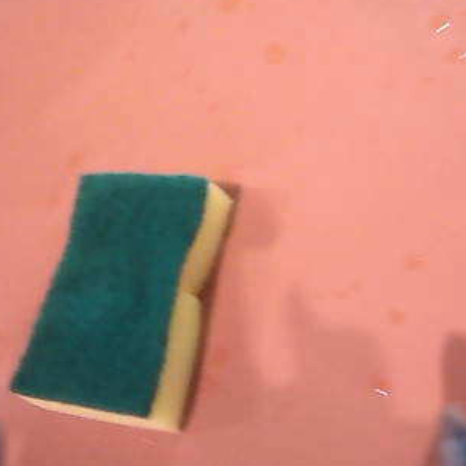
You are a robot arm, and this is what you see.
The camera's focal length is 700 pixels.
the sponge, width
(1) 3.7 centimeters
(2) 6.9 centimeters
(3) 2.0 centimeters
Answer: 2
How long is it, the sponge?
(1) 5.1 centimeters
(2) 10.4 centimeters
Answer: 2
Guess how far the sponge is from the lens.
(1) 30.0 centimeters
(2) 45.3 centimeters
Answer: 1
